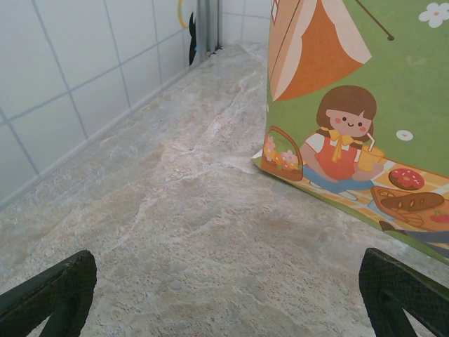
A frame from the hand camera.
Only counting the approach direction, the bag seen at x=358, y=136 is forward of the fingertip plane by 2.5 inches.
The arm's lateral step to align the jaws with the bag is 2.6 inches right.
Viewed through the wrist-mounted camera, the bag is displaced vertically from the gripper's boresight by 0.9 inches up.
